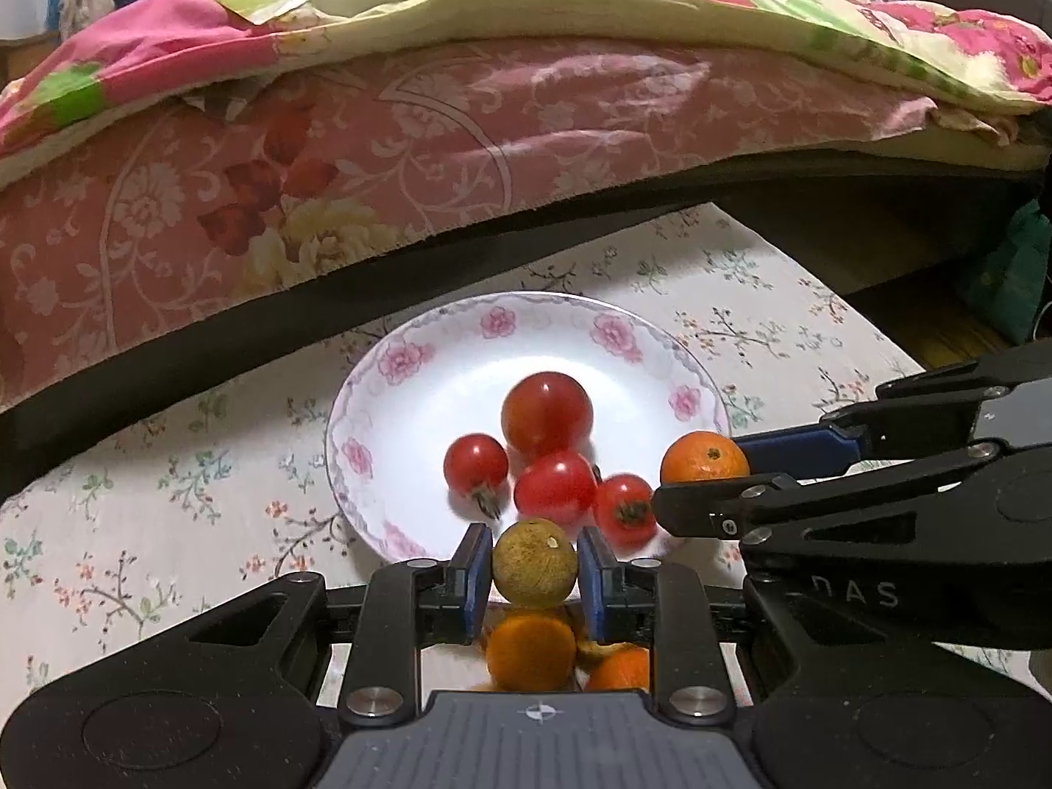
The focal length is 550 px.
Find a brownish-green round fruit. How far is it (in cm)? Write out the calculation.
Position in the image: (532, 560)
Edge pixels: (535, 519), (535, 611)
Span in the image = 611 − 519 = 92 px
Real span ≈ 2.6 cm
Distance from the camera = focal length × real span ÷ span in the image = 550 × 2.6 ÷ 92 = 15.5 cm
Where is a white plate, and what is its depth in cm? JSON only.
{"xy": [410, 386], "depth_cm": 28.3}
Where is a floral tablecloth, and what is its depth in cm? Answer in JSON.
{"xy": [137, 503], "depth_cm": 23.8}
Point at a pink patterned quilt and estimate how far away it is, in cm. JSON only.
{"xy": [395, 135], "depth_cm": 27.0}
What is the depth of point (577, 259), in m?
0.360
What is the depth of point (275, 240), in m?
0.263
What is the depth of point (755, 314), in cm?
35.4
